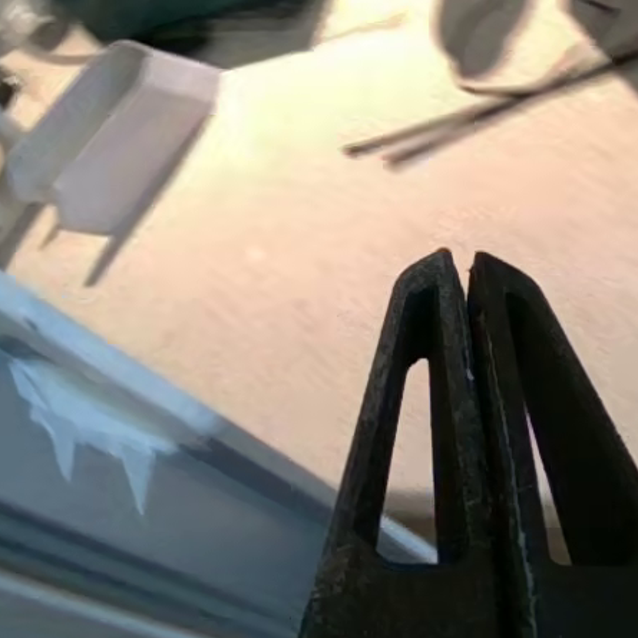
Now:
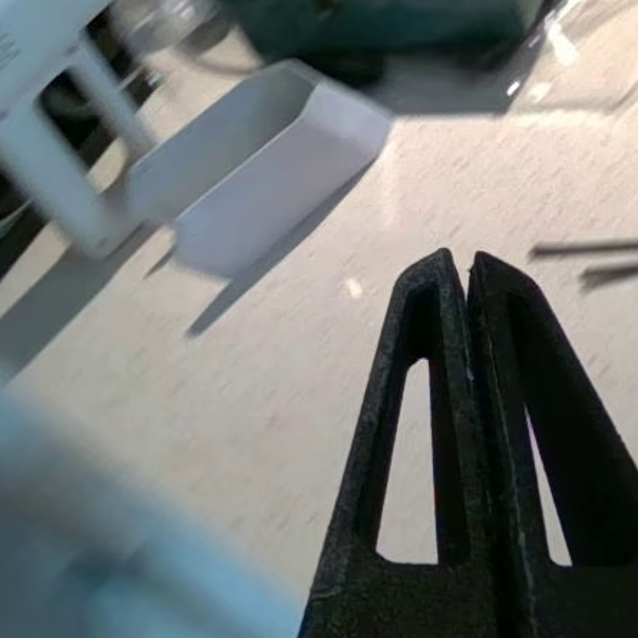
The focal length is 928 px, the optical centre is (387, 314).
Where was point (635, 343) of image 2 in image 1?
[438, 206]
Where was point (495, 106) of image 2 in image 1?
[302, 42]
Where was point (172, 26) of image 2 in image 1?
[16, 29]
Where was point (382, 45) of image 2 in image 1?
[201, 11]
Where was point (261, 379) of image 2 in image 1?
[152, 303]
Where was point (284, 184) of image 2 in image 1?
[140, 143]
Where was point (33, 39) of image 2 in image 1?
out of view
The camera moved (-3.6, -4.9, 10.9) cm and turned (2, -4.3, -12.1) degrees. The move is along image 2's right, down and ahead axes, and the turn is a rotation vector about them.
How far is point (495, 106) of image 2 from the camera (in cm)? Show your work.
Same point in image 1: (302, 42)
Lens distortion: small
Without the rotation = (302, 42) rotated by (-2, 4.3, 12.1) degrees = (427, 73)
Disparity in x = 427 - 495 = -68 px
Pixels from centre = 427 - 387 = 40 px
Depth = (focal length · move right - pixels from centre · move ahead) / disparity = (928 · (-3.6) - 40 · 10.9) / (-68) = (-3340.8 - 436) / (-68) = -3776.8 / (-68) = 55.5 cm
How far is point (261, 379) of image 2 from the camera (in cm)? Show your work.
Same point in image 1: (152, 303)
Lens distortion: small
Without the rotation = (152, 303) rotated by (-2, 4.3, 12.1) degrees = (228, 294)
Disparity in y = 294 - 379 = -85 px
Pixels from centre = 294 - 314 = -20 px
Depth = (focal length · move down - pixels from centre · move ahead) / disparity = (928 · (-4.9) - (-20) · 10.9) / (-85) = (-4547.2 - (-218)) / (-85) = -4329.2 / (-85) = 50.9 cm
